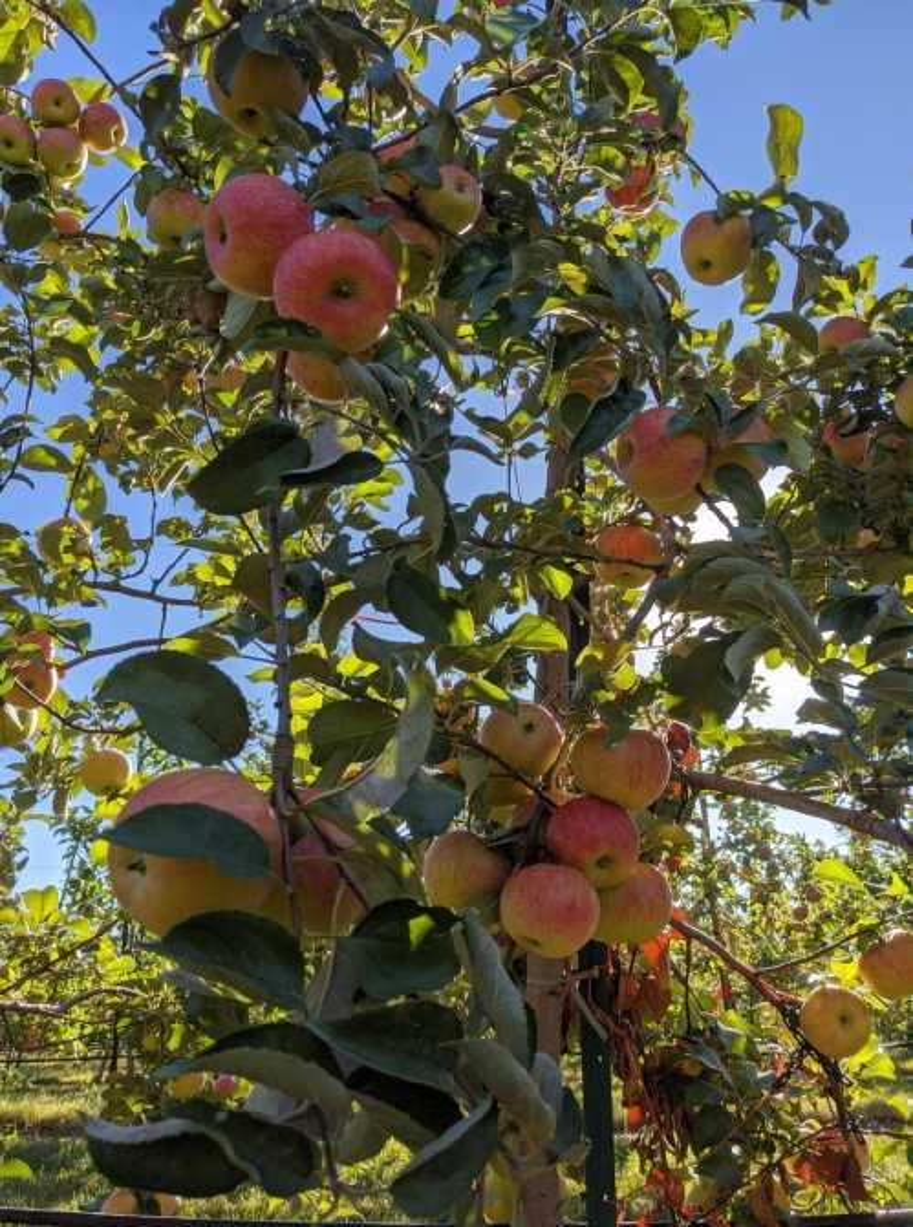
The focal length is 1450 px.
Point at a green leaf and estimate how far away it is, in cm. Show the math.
Position in the image: (194, 838)
Edge pixels: (105, 832), (268, 853)
Apparent size = √((268 - 105)² + (853 - 832)²) = 164 px
Actual size ≈ 6.9 cm
Depth = focal length · actual size / apparent size = 1450 · 6.9 / 164 = 61.0 cm
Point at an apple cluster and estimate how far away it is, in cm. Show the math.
Position in the image: (560, 843)
Edge pixels: (535, 951), (584, 730)
Apparent size = √((584 - 535)² + (951 - 730)²) = 226 px
Actual size ≈ 16.8 cm
Depth = focal length · actual size / apparent size = 1450 · 16.8 / 226 = 107.8 cm
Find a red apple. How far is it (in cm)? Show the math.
Position in the image: (253, 231)
Edge pixels: (229, 288), (275, 176)
Apparent size = √((275 - 229)² + (288 - 176)²) = 121 px
Actual size ≈ 7.4 cm
Depth = focal length · actual size / apparent size = 1450 · 7.4 / 121 = 88.7 cm
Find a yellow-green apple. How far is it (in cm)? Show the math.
Position in the image: (193, 876)
Edge pixels: (130, 915), (257, 789)
Apparent size = √((257 - 130)² + (915 - 789)²) = 179 px
Actual size ≈ 8.5 cm
Depth = focal length · actual size / apparent size = 1450 · 8.5 / 179 = 68.9 cm
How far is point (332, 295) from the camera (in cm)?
86.1
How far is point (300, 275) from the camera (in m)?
0.855
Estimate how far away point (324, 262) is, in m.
0.854
